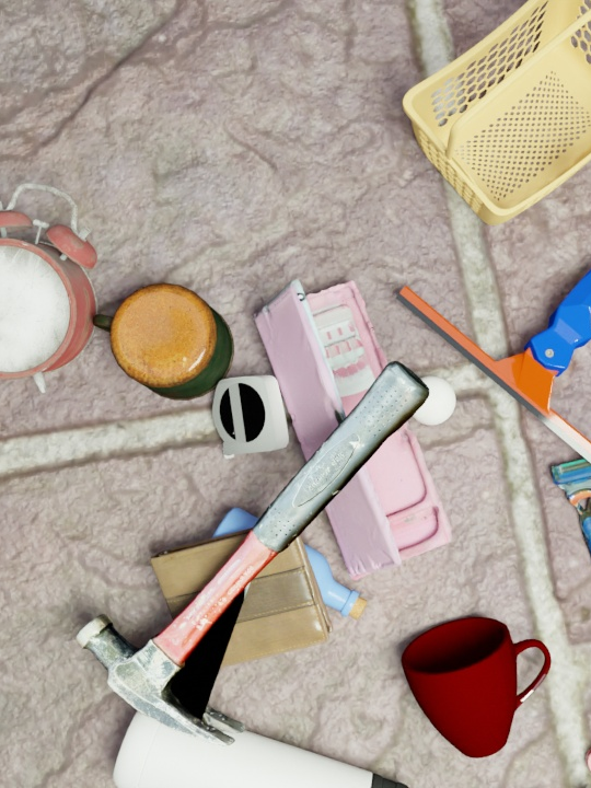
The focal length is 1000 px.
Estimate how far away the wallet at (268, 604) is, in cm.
76.8
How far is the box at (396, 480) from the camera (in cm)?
78.4
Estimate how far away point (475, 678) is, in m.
0.741
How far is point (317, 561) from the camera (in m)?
0.775
